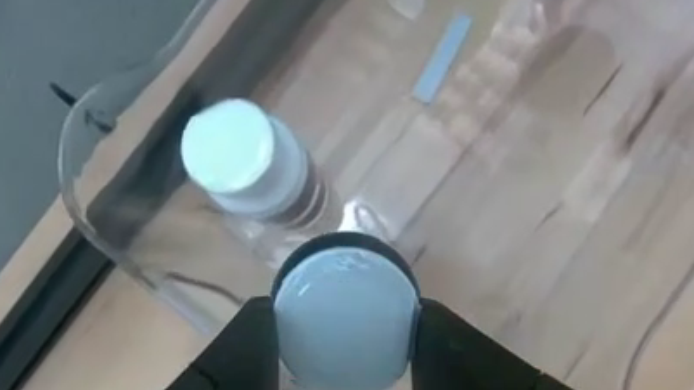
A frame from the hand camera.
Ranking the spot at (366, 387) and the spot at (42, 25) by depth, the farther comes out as the spot at (42, 25).
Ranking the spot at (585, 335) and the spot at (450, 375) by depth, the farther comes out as the spot at (585, 335).
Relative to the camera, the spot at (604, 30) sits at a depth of 10.0 in.
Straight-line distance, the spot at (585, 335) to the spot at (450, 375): 7.1 in.
